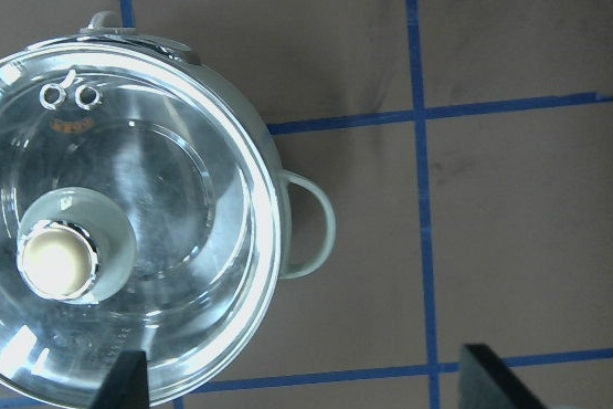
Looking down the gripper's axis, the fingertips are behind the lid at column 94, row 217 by 12.9 cm.
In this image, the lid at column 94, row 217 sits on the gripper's left.
